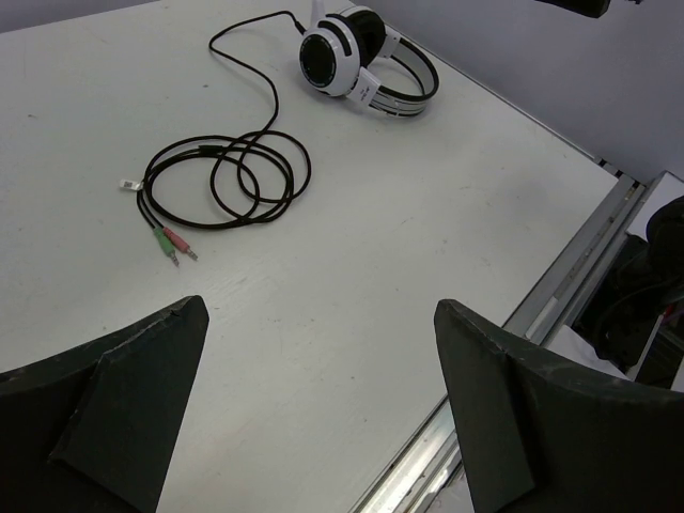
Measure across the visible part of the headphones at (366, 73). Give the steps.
True size ≈ 12.2 cm
Edge pixels: (358, 102), (382, 22)
Size in pixels = √((382 − 358)² + (102 − 22)²) = 84 px
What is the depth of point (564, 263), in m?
0.51
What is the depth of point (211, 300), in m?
0.39
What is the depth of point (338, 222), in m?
0.47
